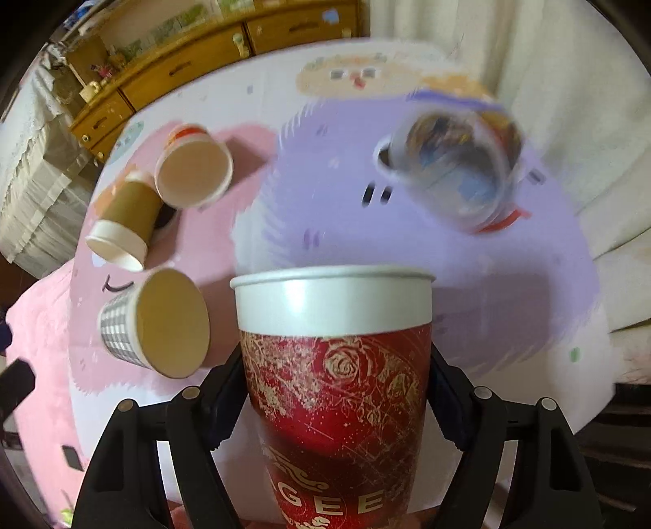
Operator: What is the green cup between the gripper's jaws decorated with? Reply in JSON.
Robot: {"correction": "The cup between the jaws is red, not green", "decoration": "gold floral patterns and lettering"}
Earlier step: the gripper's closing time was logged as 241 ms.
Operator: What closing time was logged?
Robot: The logged closing time was 241 ms.
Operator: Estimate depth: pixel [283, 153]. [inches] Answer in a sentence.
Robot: The camera is 9.2in from pixel [283, 153].
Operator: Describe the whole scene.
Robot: A black gripper holds a red paper cup with a white rim and gold decoration above a table with a colorful cartoon cover. Three smaller paper cups lie or stand on the pink area, and a clear mug with a colorful design is on the purple area. Wooden drawers and pale curtains are in the background.
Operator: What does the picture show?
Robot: It shows a black two-jaw gripper around a red patterned paper cup, over a cartoon-covered table with other cups on it.
